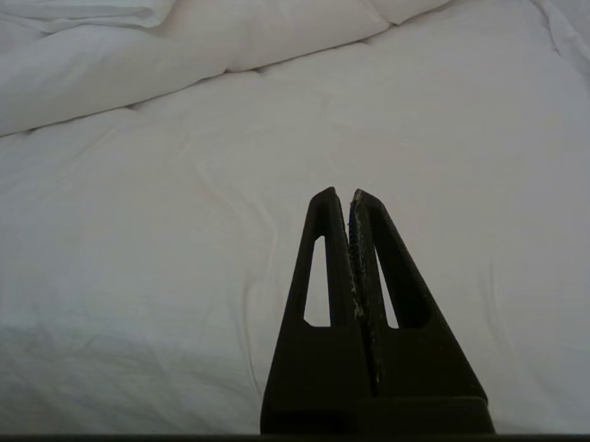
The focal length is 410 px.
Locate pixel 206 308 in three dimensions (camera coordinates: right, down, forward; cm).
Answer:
(-7.0, 6.9, 33.1)

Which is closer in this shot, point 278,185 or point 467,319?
point 467,319

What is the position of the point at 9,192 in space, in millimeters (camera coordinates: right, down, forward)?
(-285, -28, 430)

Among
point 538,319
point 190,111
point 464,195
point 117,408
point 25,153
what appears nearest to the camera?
point 538,319

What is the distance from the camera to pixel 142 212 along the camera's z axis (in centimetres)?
40.3

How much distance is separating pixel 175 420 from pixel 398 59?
56.5 cm

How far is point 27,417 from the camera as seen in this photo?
396 mm

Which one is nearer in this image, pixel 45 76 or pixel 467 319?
pixel 467 319

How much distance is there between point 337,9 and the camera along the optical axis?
0.630m

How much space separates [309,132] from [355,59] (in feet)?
0.716

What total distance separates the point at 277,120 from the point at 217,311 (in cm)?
27.1

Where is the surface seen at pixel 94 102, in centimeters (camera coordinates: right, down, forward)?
(-24.4, -14.4, 51.9)

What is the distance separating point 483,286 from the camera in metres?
0.323

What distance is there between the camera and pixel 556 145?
0.447 m

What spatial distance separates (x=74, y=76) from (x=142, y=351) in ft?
1.121

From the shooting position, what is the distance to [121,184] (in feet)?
1.424

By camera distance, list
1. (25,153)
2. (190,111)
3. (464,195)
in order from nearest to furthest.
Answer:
(464,195)
(25,153)
(190,111)

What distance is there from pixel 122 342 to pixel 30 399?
127 mm

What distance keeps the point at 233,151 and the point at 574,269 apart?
35.0cm

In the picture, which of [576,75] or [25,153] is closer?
[25,153]

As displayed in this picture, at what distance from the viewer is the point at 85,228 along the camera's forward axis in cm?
39.2

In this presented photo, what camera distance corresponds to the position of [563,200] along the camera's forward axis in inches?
15.02

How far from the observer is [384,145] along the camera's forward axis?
468mm
